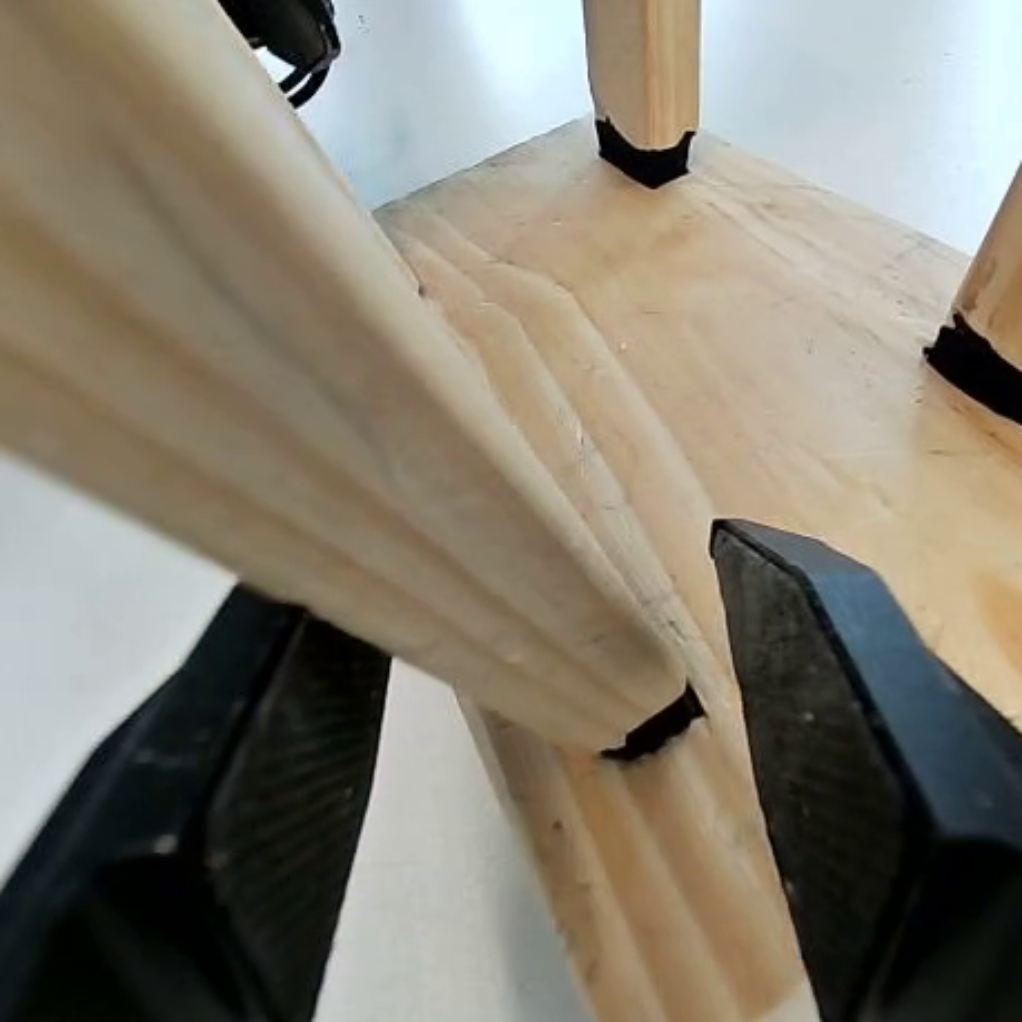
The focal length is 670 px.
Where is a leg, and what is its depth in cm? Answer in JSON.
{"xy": [640, 5], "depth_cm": 20.4}
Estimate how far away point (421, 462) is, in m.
0.058
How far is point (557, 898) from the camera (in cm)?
10.7
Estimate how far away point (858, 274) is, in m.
0.180
